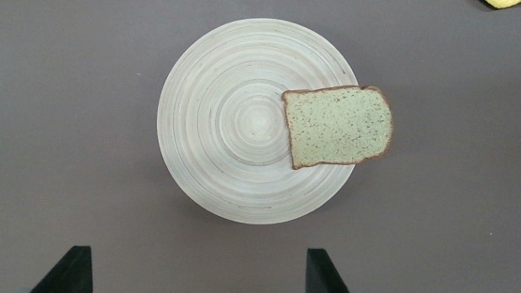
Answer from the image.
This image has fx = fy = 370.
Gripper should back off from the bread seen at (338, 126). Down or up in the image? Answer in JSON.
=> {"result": "down"}
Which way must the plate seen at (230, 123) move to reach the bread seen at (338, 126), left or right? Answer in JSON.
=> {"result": "right"}
